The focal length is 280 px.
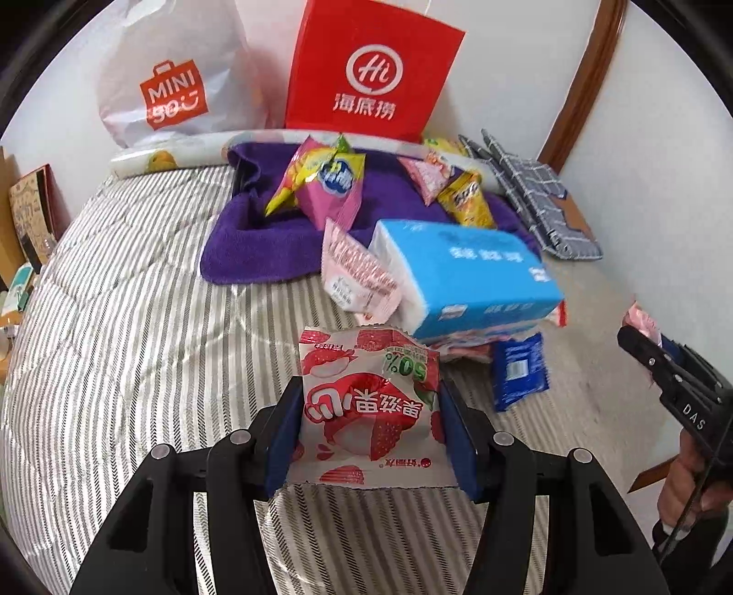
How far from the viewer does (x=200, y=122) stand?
0.840ft

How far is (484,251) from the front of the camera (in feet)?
0.650

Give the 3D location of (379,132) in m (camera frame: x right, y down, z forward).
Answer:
(0.011, -0.285, 0.384)

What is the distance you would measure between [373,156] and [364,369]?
0.346 meters

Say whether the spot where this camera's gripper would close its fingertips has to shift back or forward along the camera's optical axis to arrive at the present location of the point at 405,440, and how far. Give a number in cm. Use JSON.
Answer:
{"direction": "back", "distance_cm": 4.0}

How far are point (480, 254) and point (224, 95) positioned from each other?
35.9cm

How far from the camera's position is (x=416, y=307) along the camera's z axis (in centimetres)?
15.9

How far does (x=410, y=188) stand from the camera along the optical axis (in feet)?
1.180

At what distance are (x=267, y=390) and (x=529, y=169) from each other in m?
0.668

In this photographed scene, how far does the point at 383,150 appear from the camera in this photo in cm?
35.6

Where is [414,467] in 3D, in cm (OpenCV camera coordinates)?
(1.5, 5.6, 8.8)

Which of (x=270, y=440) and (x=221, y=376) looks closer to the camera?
(x=270, y=440)

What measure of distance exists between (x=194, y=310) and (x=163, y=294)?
3.5cm

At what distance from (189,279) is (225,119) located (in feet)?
0.826

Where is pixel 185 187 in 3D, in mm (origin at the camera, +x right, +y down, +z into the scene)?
(-224, -148, 259)

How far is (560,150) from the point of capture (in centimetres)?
56.1

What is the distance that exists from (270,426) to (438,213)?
1.076ft

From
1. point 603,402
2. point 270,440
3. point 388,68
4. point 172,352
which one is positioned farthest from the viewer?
point 388,68

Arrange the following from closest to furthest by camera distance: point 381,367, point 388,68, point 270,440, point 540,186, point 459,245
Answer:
point 270,440 < point 381,367 < point 459,245 < point 388,68 < point 540,186

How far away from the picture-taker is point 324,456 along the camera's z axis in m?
0.090

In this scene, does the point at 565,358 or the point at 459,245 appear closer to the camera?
the point at 459,245

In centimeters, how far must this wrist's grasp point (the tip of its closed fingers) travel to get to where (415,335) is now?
4.9

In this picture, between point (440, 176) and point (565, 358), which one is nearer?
point (565, 358)

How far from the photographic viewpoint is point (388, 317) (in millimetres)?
177

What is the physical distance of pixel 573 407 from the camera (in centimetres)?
20.2

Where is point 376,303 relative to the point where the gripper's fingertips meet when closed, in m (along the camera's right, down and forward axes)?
(0.003, -0.040, 0.049)

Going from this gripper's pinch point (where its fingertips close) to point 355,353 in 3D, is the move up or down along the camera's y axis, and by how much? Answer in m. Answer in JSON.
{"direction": "up", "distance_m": 0.019}
